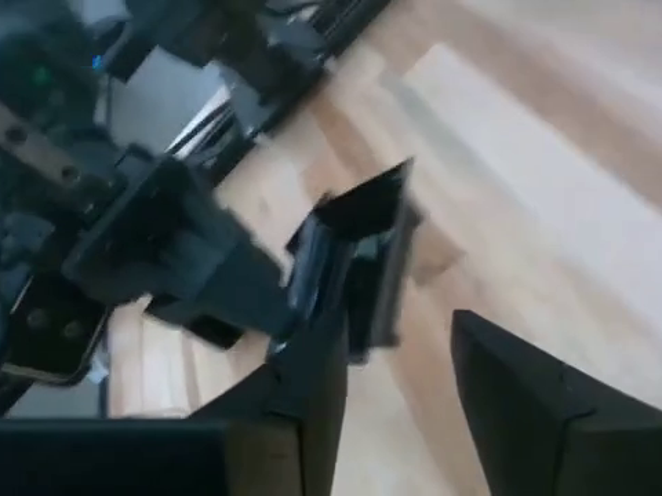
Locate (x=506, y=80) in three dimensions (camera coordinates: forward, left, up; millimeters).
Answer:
(308, -124, 118)

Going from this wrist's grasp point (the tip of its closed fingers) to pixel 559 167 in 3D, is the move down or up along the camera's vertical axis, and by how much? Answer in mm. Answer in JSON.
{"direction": "up", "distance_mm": 67}

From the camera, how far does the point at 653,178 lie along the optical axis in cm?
22.3

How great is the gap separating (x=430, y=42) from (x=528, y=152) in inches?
6.10

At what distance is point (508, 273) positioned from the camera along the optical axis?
0.256 m

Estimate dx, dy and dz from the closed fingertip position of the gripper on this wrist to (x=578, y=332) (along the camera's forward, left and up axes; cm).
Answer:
(11.2, -11.0, -2.4)

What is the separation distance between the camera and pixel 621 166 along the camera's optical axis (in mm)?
237

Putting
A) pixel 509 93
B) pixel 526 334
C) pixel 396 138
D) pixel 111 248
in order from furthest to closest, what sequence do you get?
1. pixel 396 138
2. pixel 509 93
3. pixel 526 334
4. pixel 111 248

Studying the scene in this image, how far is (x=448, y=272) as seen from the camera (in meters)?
0.282

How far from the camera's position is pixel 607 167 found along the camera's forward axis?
24.1cm

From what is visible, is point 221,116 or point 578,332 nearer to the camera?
point 578,332

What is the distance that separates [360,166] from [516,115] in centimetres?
12.9

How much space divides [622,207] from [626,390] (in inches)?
3.71

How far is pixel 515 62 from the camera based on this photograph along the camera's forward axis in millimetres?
310

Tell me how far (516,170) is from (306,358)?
0.800 ft

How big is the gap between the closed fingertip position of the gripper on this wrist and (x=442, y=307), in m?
0.177

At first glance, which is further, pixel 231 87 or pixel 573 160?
pixel 231 87

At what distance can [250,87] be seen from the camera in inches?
18.49

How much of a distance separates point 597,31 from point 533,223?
0.137 metres

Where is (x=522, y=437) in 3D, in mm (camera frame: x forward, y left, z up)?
(69, -30, -30)

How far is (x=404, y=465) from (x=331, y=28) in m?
0.395

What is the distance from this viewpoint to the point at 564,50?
11.29 inches

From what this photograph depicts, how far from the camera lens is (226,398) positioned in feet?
0.213

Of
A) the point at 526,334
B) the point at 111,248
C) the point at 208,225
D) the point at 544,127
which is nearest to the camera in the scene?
the point at 111,248

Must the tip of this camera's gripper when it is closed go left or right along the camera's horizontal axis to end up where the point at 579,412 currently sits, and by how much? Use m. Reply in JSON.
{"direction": "right", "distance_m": 0.017}

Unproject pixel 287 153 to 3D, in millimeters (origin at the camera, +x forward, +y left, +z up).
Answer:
(447, 42, 94)

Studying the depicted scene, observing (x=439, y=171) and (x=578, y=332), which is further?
(x=439, y=171)
